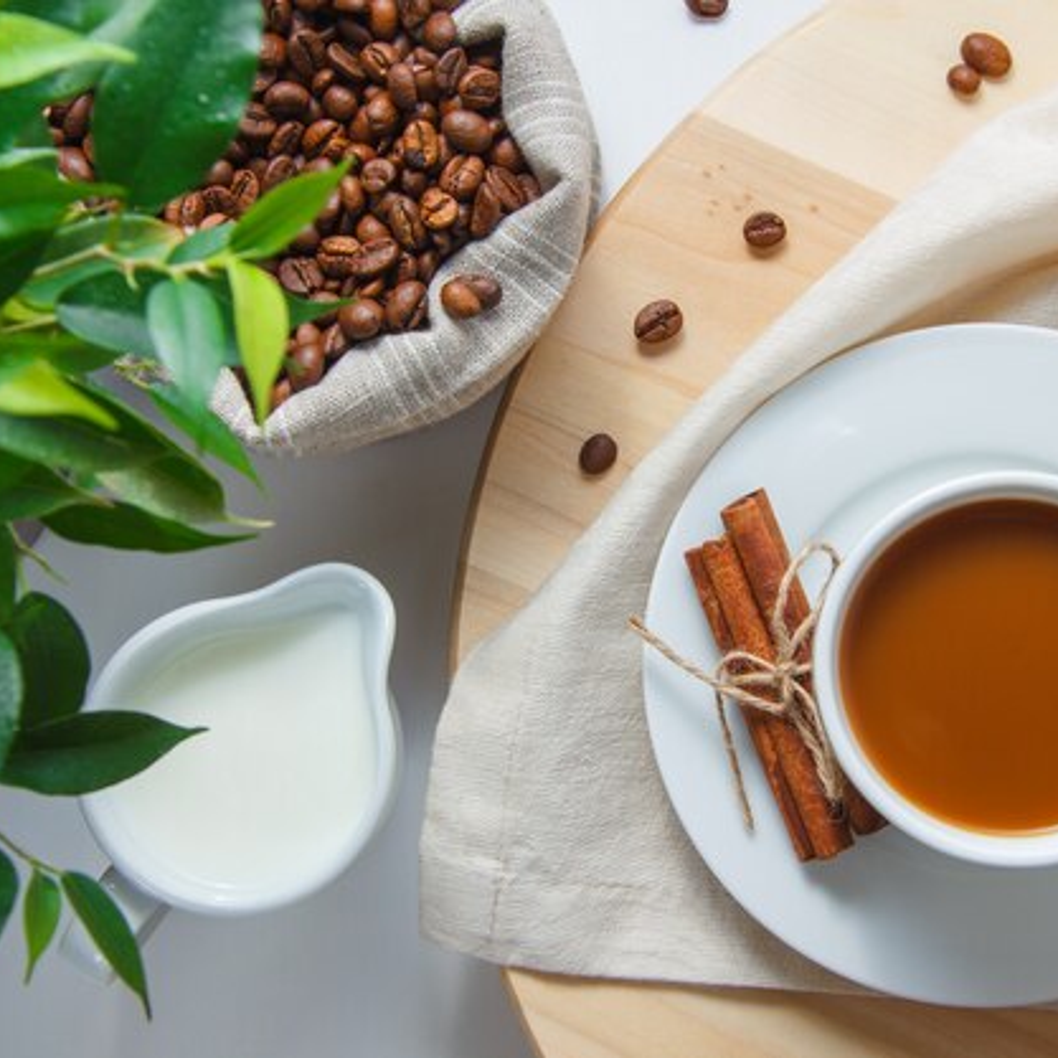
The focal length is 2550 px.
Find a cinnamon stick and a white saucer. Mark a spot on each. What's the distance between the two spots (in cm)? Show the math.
Cinnamon stick: pixel (767, 589), depth ≈ 59.2 cm
White saucer: pixel (909, 452), depth ≈ 60.0 cm
Offset across the image ≈ 4.7 cm
Depth offset = 60.0 - 59.2 = 0.8 cm
Straight-line distance = √(offset across the image² + depth offset²) = √(4.7² + 0.8²) = 4.8 cm
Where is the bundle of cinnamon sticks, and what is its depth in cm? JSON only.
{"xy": [744, 627], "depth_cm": 59.5}
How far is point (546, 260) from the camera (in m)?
0.614
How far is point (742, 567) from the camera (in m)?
0.596
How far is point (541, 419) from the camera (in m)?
0.628
